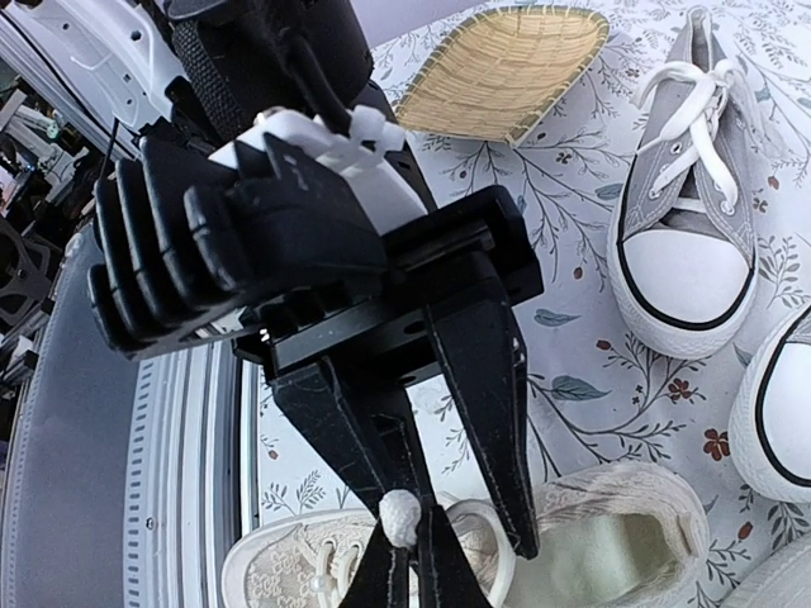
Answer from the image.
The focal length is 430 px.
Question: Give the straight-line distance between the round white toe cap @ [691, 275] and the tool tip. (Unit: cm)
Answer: Estimated at 17.0 cm.

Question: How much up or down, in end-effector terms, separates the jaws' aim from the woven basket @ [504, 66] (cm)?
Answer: Looks like 13.6 cm up.

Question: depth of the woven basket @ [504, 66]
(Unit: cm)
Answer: The camera is 37.0 cm from the woven basket @ [504, 66].

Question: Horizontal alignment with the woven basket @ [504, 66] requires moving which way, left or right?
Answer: Going by the photo, right.

